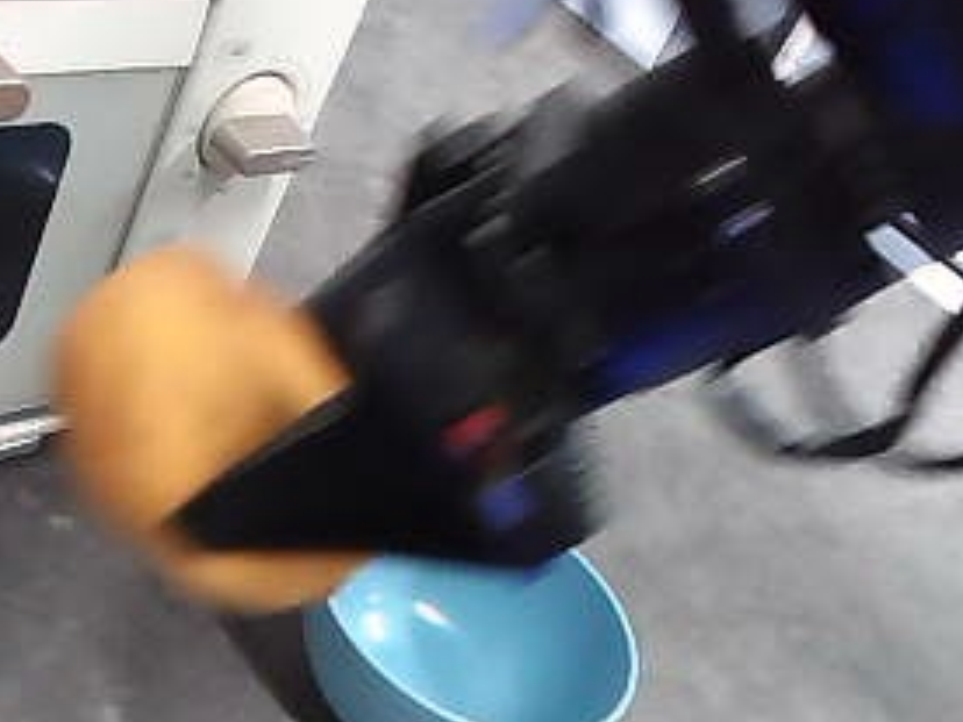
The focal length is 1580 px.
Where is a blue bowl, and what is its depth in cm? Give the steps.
Location: (465, 671)
Endpoints: (317, 675), (638, 664)
Size in the image = sqrt((638 - 317)^2 + (675 - 664)^2) = 321 px
Physical size ≈ 11.1 cm
Depth = focal length * physical size / size in the image = 1580 * 11.1 / 321 = 54.6 cm
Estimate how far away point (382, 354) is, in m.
0.321
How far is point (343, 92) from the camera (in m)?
0.903
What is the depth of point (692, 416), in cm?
78.9
